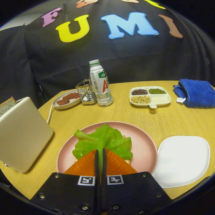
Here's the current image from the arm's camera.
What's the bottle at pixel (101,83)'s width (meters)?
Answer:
About 0.062 m
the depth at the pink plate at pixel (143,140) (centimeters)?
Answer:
About 18.6 cm
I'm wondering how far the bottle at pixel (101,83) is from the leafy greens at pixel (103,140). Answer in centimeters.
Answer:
About 25.0 cm
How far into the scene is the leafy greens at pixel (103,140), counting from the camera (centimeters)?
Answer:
About 15.6 cm
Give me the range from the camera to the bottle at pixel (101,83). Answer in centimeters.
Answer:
About 33.9 cm
